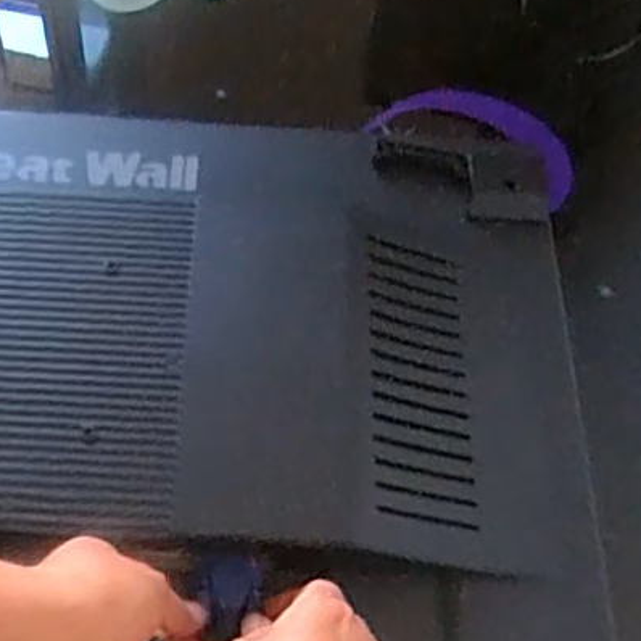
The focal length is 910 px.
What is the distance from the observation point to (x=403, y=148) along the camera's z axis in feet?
1.97

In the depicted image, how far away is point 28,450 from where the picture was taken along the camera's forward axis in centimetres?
45.8

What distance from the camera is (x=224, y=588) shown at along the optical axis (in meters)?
0.45

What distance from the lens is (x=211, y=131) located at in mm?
605

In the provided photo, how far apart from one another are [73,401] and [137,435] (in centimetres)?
4.1

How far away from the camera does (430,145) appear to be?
0.61 metres

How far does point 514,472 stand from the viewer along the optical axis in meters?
0.50

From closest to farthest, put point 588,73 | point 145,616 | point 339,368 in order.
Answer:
point 145,616, point 339,368, point 588,73

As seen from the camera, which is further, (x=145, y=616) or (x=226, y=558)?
(x=226, y=558)

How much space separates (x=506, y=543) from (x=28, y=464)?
0.819 feet

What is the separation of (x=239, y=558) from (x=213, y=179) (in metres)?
0.24

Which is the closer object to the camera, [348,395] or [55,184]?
[348,395]

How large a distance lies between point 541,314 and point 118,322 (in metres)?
0.25

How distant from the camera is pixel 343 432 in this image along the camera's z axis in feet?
1.55

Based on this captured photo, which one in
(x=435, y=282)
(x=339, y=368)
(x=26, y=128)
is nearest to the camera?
(x=339, y=368)

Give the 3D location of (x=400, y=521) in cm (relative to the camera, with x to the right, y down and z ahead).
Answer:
(4.0, 10.1, 46.2)

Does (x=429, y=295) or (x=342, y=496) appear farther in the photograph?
(x=429, y=295)

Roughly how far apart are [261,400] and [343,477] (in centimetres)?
5.9

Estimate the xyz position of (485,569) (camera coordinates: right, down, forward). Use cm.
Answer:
(8.4, 12.7, 47.4)

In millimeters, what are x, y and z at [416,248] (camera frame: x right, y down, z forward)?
(58, -44, 556)

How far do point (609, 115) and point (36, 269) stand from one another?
0.46 meters

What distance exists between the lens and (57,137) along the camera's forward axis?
23.89 inches

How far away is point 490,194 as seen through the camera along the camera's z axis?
59.4 centimetres
